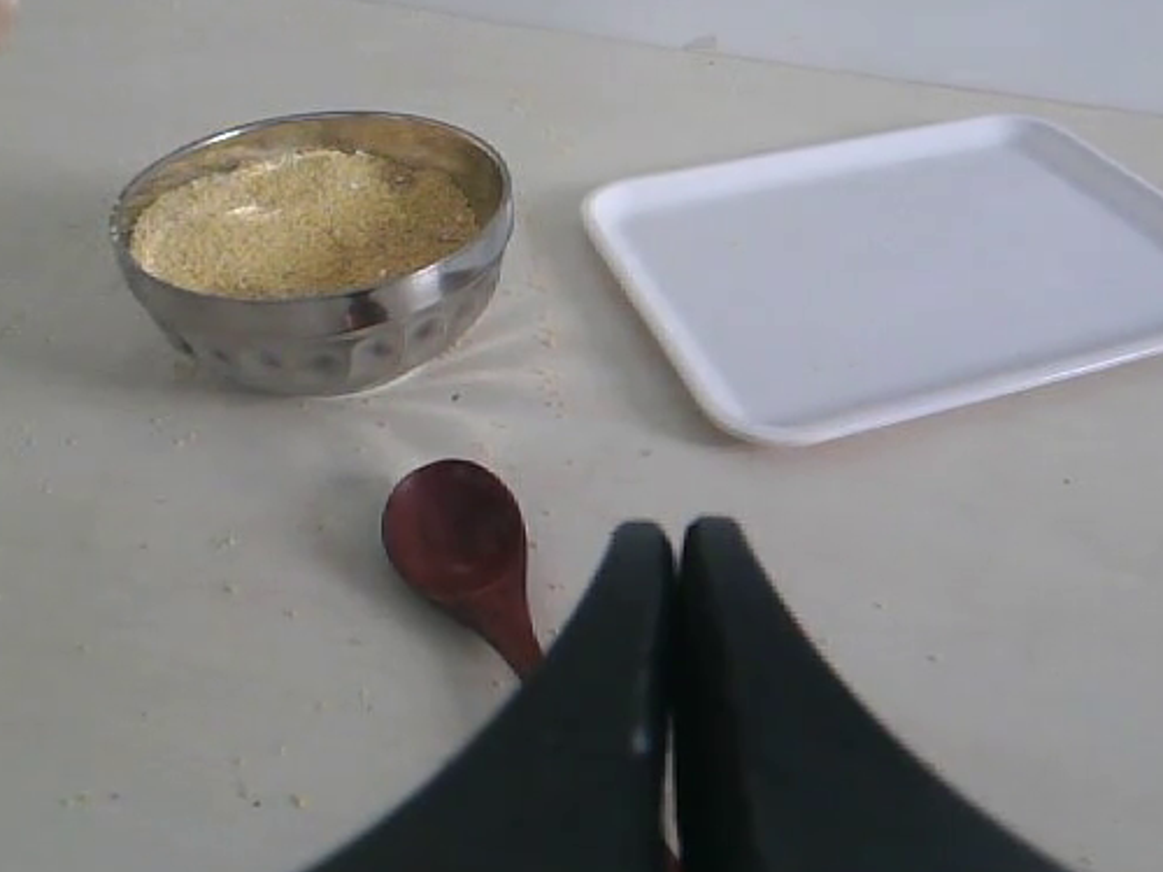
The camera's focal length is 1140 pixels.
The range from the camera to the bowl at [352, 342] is 374 mm.
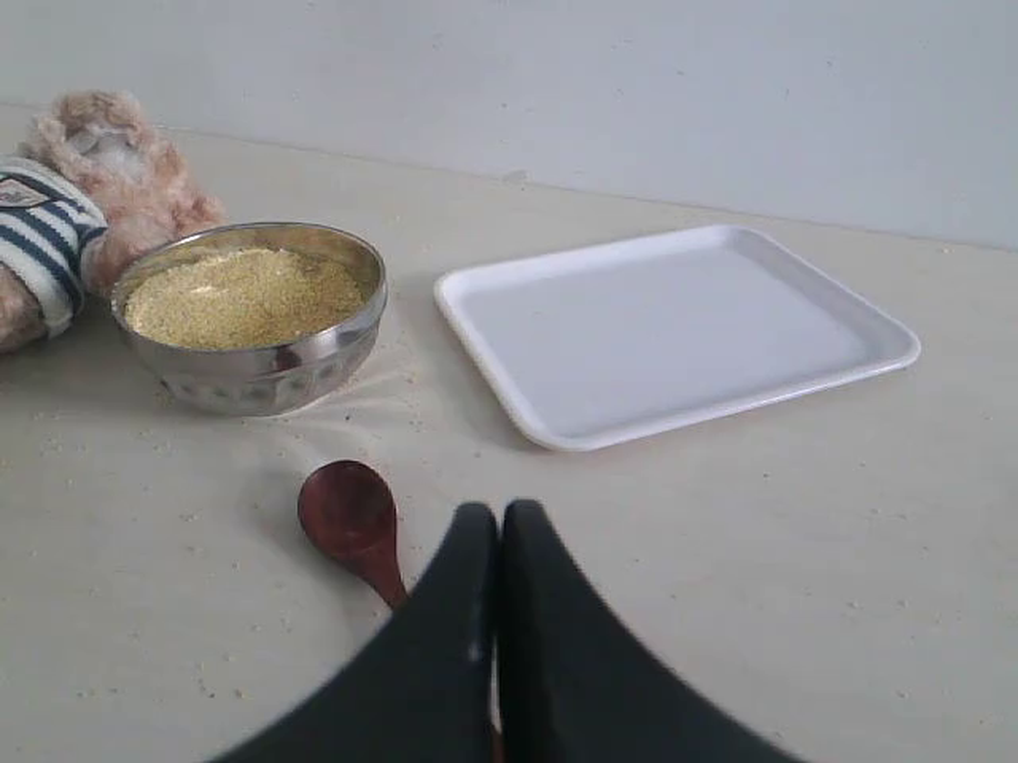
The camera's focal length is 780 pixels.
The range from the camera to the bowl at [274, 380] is 374 mm.
